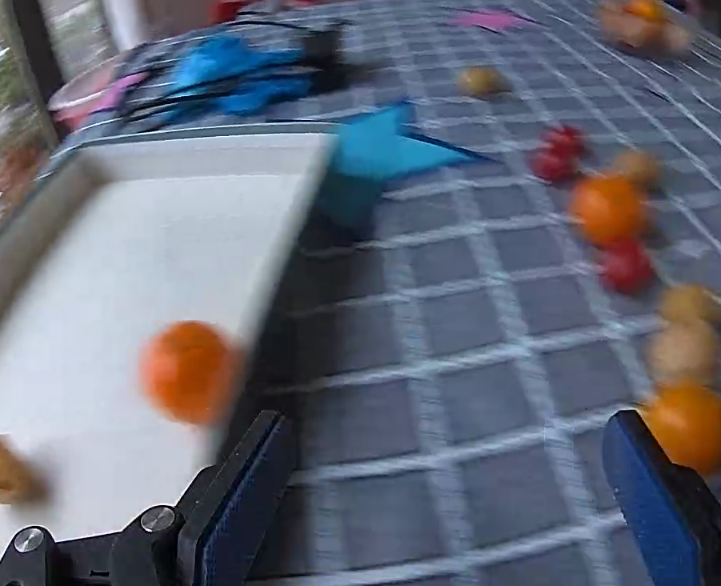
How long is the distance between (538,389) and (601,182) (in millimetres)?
108

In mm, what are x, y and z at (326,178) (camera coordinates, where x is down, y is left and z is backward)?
(-60, 19, -256)

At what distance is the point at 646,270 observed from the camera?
0.192 meters

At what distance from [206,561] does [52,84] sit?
141.9 centimetres

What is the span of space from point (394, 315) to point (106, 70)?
4.360ft

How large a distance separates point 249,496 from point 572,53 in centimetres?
47.8

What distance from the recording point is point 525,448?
0.527ft

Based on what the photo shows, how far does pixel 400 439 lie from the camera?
0.172 m

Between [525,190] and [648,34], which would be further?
[648,34]

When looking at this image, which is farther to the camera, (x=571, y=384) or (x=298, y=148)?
(x=298, y=148)

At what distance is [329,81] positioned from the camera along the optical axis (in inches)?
14.80

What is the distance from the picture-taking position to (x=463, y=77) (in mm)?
345

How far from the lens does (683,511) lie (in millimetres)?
65

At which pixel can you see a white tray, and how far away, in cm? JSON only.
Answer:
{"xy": [84, 257], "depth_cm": 27.0}

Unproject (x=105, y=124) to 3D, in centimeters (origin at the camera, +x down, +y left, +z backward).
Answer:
(-15.6, 25.1, -40.8)

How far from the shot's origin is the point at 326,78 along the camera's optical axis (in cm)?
37.3

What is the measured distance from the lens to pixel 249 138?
0.936 feet

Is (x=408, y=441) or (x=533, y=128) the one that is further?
(x=533, y=128)
